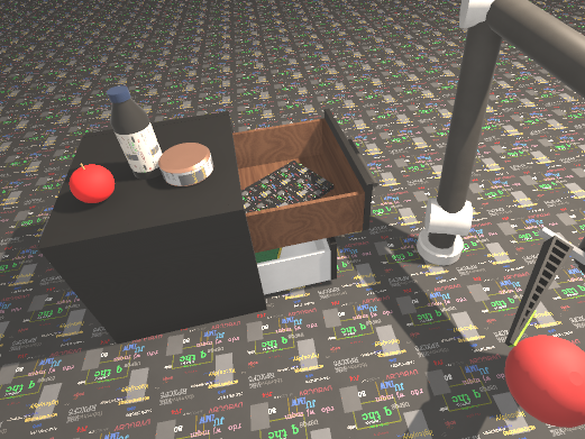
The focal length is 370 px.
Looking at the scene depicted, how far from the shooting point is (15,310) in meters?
0.810

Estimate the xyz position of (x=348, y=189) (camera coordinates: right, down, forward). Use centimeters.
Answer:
(10.7, -5.8, 69.8)

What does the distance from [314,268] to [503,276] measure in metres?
0.401

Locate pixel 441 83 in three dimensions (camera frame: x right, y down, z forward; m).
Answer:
(0.587, -0.534, 1.406)

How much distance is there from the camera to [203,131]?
0.732 m

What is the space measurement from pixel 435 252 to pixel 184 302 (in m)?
0.517

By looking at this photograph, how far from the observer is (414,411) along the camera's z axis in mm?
604

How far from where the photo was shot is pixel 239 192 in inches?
23.25

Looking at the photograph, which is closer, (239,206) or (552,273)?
(552,273)

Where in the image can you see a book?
(285, 188)

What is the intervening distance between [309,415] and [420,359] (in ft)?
0.713

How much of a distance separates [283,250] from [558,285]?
576mm

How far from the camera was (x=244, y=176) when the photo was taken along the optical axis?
830 mm

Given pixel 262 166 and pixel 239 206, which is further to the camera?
pixel 262 166

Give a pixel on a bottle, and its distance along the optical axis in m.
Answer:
[134,134], 0.574 m

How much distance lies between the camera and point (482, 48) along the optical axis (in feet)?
1.873

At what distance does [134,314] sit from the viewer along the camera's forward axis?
2.239 feet

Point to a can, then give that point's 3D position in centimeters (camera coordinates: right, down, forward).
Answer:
(185, 164), at (-17.1, -8.9, 59.6)

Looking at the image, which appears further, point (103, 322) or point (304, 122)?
point (304, 122)

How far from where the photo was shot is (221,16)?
2244 mm
